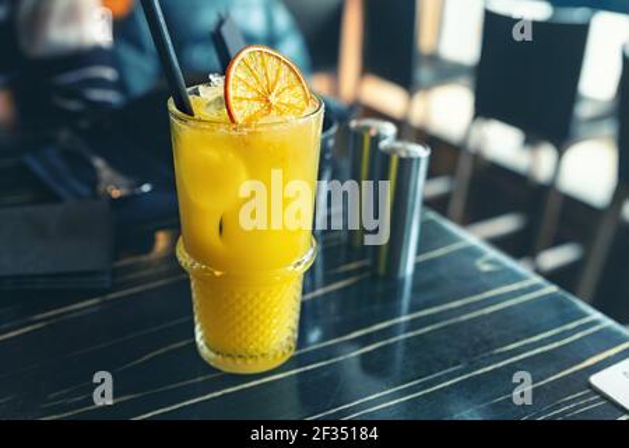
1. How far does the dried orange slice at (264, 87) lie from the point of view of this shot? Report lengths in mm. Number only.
520
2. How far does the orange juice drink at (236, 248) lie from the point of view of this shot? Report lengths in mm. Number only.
534
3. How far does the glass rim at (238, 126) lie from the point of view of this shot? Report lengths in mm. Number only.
503
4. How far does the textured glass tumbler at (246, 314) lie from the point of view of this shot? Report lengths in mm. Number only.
550
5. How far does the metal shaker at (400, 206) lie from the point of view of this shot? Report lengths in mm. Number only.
625
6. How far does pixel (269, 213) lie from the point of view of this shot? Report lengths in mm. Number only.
529
